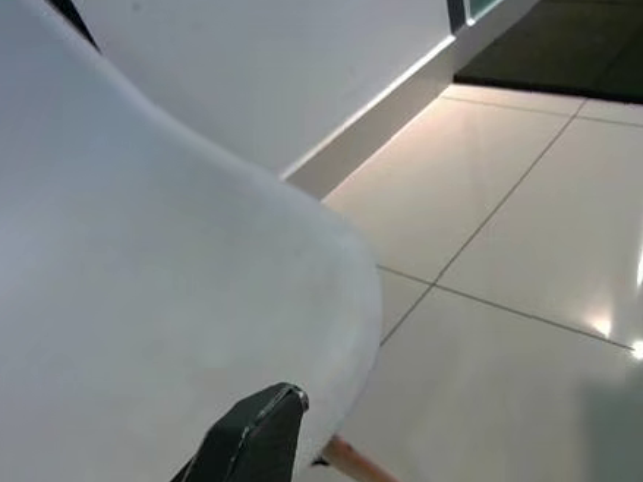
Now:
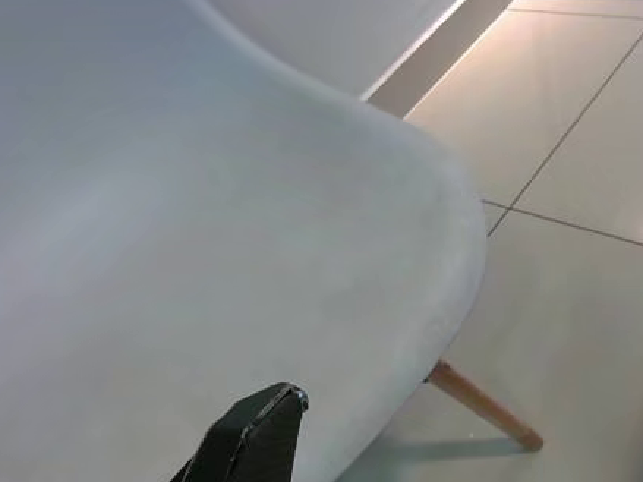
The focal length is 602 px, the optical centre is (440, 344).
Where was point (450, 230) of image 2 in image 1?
[343, 305]
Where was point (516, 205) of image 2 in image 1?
[439, 282]
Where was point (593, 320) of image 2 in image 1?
[512, 401]
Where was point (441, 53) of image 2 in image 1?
[373, 133]
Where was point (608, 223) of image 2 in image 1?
[529, 304]
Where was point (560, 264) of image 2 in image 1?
[480, 343]
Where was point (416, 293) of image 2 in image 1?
[302, 371]
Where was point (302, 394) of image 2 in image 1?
on the gripper
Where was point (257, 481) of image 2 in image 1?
on the gripper
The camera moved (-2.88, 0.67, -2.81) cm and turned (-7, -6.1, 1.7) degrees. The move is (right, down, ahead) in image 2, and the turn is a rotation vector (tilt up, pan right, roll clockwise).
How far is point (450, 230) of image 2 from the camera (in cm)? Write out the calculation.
Same point in image 1: (343, 305)
Lens distortion: small
Corrected for the turn = (343, 305) rotated by (7, 6.1, -1.7) degrees = (405, 233)
Shift in x = 405 - 450 = -45 px
Pixels from centre = 405 - 440 = -35 px
Depth = (focal length * move right - pixels from centre * move ahead) / shift = (602 * (-2.88) - (-35) * (-2.81)) / (-45) = (-1733.76 - 98.35) / (-45) = -1832.11 / (-45) = 40.7 cm
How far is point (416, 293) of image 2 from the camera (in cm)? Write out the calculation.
Same point in image 1: (302, 371)
Lens distortion: small
Corrected for the turn = (302, 371) rotated by (7, 6.1, -1.7) degrees = (368, 301)
Shift in x = 368 - 416 = -48 px
Pixels from centre = 368 - 440 = -72 px
Depth = (focal length * move right - pixels from centre * move ahead) / shift = (602 * (-2.88) - (-72) * (-2.81)) / (-48) = (-1733.76 - 202.32) / (-48) = -1936.08 / (-48) = 40.3 cm
